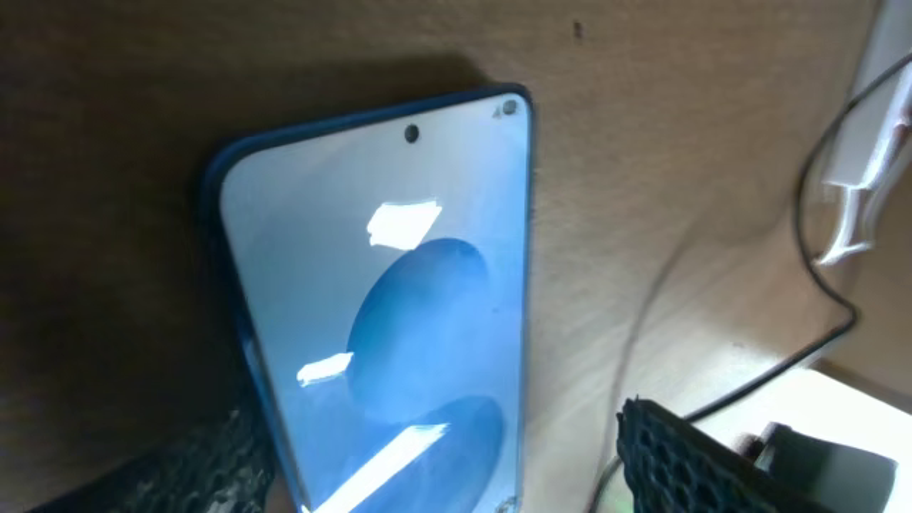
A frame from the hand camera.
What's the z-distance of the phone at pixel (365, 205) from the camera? roughly 8.7 cm
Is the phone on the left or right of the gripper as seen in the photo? left
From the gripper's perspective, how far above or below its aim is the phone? 4.2 cm up
